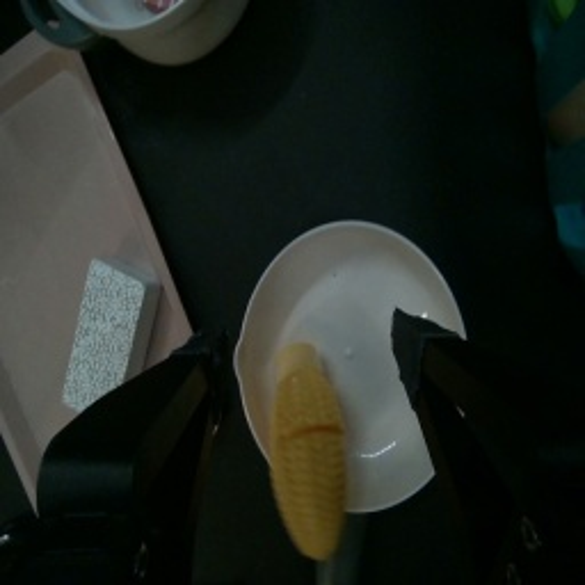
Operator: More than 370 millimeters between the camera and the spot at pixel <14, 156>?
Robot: no
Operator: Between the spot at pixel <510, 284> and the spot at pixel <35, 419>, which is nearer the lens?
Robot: spot at pixel <510, 284>
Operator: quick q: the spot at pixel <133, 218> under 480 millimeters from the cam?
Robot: yes
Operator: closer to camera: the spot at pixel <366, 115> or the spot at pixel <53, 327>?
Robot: spot at pixel <366, 115>
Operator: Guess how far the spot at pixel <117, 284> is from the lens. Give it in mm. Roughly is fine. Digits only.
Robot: 201
